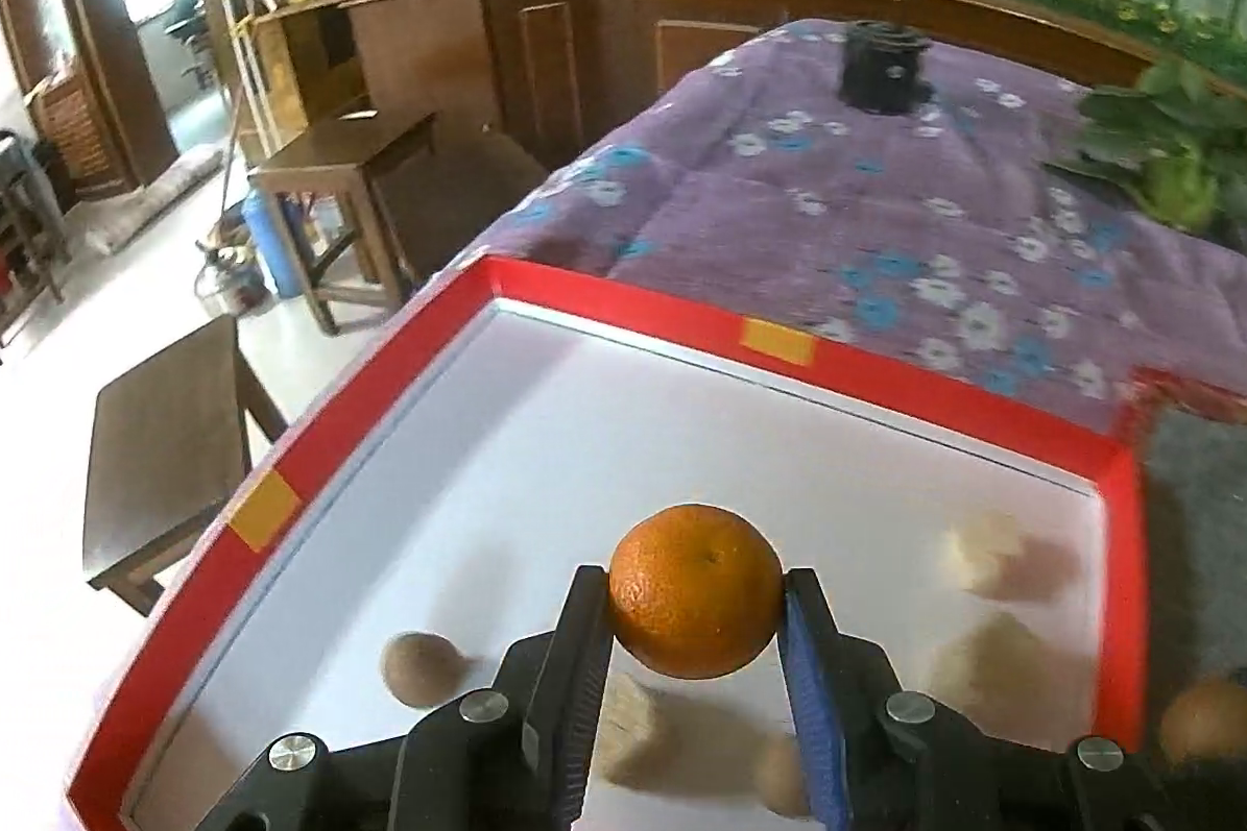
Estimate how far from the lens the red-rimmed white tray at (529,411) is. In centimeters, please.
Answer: About 22.5 centimeters.
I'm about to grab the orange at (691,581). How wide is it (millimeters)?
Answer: About 30 millimeters.
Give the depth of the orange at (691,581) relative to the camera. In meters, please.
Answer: About 0.107 meters.
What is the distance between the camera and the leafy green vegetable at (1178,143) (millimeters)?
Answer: About 293 millimeters.
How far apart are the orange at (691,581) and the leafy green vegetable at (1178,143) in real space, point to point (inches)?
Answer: About 16.5 inches.
